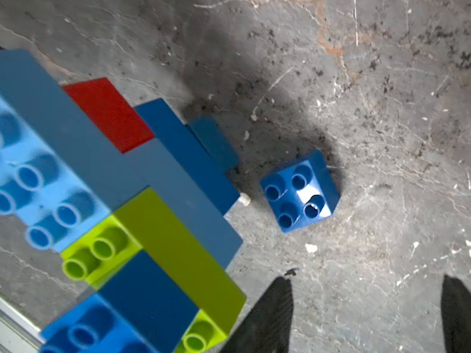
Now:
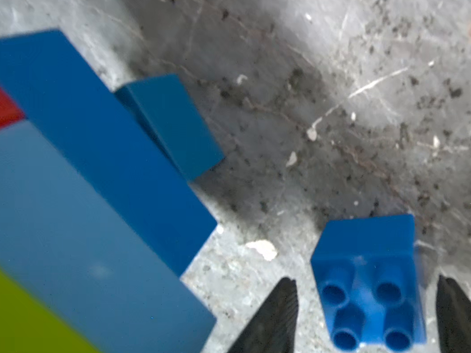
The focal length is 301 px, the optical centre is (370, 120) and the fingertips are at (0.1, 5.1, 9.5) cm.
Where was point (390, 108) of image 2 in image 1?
[290, 90]
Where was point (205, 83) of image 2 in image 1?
[192, 104]
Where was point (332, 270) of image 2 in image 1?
[269, 180]
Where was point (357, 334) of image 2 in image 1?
[292, 217]
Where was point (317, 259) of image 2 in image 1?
[263, 180]
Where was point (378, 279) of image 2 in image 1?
[293, 177]
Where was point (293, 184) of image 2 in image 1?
[250, 151]
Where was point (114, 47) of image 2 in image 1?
[140, 97]
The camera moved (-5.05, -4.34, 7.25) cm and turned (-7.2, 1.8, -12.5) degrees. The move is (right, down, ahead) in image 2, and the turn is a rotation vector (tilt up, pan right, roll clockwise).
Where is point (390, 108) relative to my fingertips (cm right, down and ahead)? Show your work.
Match in image 1: (290, 90)
Lens distortion: small
With the camera's turn undone = (290, 90) rotated by (7.2, -1.8, 12.5) degrees = (291, 33)
Parallax in x = 291 - 390 = -99 px
Pixels from centre = 291 - 370 = -79 px
Depth = (focal length * move right - pixels from centre * move ahead) / parallax = (301 * (-5.05) - (-79) * 7.25) / (-99) = (-1520.05 - (-572.75)) / (-99) = -947.3 / (-99) = 9.6 cm
Right of the camera = (x - centre x) * depth / focal length = (390 - 370) * 9.6 / 301 = 0.6 cm
Down from the camera = (y - centre y) * depth / focal length = (108 - 120) * 9.6 / 301 = -0.4 cm
From the fingertips = (right, down, depth) - fingertips = (0.6, -0.4, 9.6) - (0.1, 5.1, 9.5) = (0.5, -5.5, 0.1) cm
Between the fingers? no
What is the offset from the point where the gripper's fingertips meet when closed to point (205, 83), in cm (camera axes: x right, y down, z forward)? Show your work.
Match in image 1: (192, 104)
Lens distortion: small
With the camera's turn undone = (192, 104) rotated by (7.2, -1.8, 12.5) degrees = (187, 24)
Parallax in y = 24 - 83 = -59 px
Pixels from centre = 24 - 120 = -96 px
Depth = (focal length * move down - pixels from centre * move ahead) / parallax = (301 * (-4.34) - (-96) * 7.25) / (-59) = (-1306.34 - (-696)) / (-59) = -610.34 / (-59) = 10.3 cm
Right of the camera = (x - centre x) * depth / focal length = (205 - 370) * 10.3 / 301 = -5.6 cm
Down from the camera = (y - centre y) * depth / focal length = (83 - 120) * 10.3 / 301 = -1.3 cm
From the fingertips = (right, down, depth) - fingertips = (-5.6, -1.3, 10.3) - (0.1, 5.1, 9.5) = (-5.7, -6.4, 0.8) cm
Between the fingers? no
